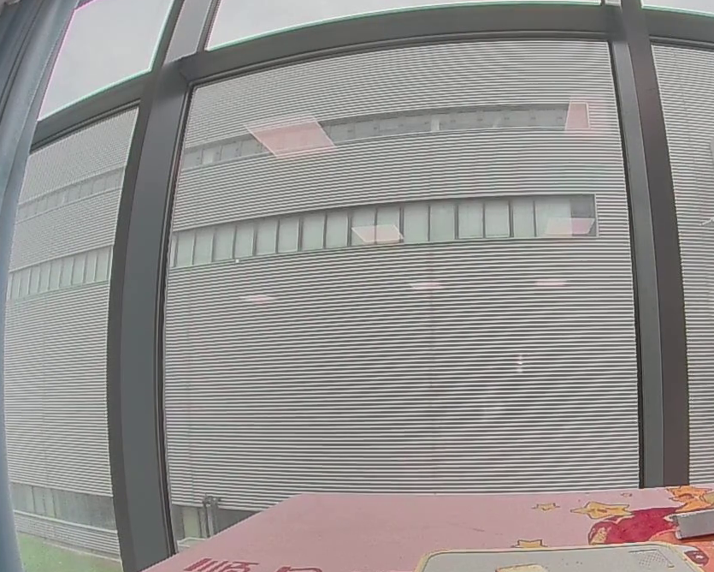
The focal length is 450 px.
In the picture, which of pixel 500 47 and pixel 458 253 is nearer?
pixel 458 253

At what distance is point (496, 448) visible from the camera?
103.9 centimetres

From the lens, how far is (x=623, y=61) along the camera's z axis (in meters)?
1.07

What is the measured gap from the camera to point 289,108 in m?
1.47

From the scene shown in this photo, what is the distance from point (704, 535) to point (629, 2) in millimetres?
1388

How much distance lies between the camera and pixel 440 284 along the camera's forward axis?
117.9 centimetres

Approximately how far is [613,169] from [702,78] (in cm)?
41.0

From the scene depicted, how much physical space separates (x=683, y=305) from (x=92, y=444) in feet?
5.99

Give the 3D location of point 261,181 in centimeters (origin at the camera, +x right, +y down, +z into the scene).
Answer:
(-30.1, -32.4, 144.1)

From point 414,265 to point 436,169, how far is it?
11.22 inches

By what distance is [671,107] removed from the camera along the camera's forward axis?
101.2 centimetres

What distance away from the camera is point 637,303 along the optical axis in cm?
98.4

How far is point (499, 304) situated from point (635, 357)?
383 mm

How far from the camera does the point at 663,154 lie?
92.1cm

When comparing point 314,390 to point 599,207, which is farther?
point 314,390

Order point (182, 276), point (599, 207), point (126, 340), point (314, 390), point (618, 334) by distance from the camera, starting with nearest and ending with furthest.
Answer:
point (618, 334) < point (599, 207) < point (314, 390) < point (126, 340) < point (182, 276)

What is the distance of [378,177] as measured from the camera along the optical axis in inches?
51.47

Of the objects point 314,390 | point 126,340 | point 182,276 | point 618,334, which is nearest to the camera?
point 618,334

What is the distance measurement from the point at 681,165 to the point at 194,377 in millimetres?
1517

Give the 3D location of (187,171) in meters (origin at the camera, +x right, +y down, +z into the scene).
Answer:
(-0.578, -0.390, 1.559)

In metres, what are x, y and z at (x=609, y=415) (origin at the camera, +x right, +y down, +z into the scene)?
(0.622, 0.314, 0.958)

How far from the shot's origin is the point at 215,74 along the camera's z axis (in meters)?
1.59

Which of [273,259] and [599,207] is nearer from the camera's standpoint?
[599,207]
